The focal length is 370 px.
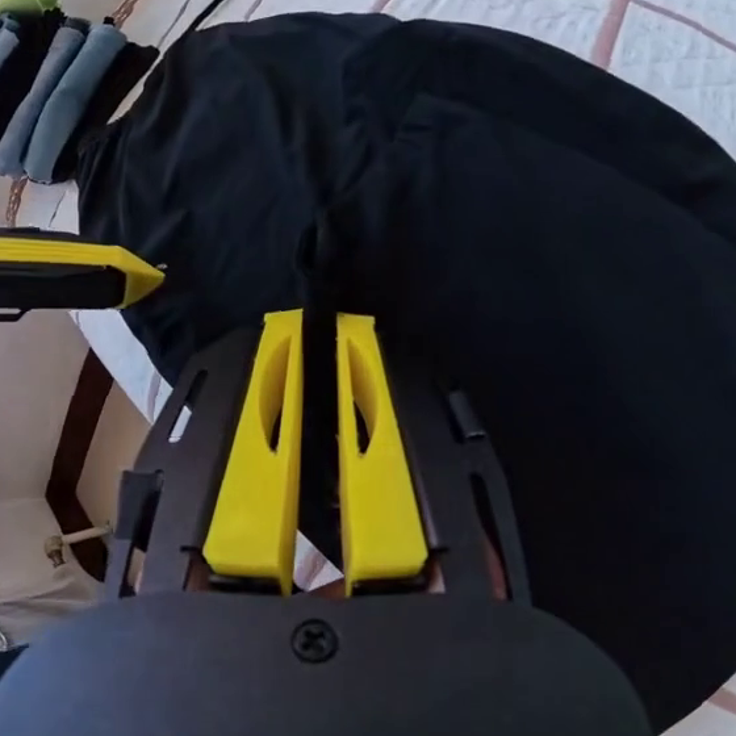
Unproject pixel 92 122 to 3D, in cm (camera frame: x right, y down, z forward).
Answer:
(-34.4, -31.9, 32.1)

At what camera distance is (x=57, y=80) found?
25.4cm

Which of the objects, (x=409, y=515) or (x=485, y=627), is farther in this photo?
(x=409, y=515)

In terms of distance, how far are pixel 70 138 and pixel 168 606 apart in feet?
1.800

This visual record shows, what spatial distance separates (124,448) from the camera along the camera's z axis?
1062mm

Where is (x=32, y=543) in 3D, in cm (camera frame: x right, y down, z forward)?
(-115.4, 62.9, 84.9)

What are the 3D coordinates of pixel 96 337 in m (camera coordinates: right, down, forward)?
(-0.254, -0.029, 0.285)

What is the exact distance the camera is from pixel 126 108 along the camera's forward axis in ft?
1.042

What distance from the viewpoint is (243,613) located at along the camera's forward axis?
46mm

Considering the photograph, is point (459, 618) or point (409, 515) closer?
point (459, 618)

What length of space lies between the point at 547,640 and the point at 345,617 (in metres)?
0.033

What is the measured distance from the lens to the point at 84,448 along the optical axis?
113.0cm

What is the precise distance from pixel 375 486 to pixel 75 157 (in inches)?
21.54

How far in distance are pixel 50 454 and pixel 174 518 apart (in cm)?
151.6

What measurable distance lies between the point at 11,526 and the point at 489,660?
1601 mm

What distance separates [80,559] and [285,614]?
1487 millimetres

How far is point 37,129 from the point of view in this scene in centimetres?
27.0

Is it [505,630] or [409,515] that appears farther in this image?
[409,515]

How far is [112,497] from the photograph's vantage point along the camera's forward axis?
3.648 ft

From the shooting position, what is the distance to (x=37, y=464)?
990 mm

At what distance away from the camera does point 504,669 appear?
0.140 feet
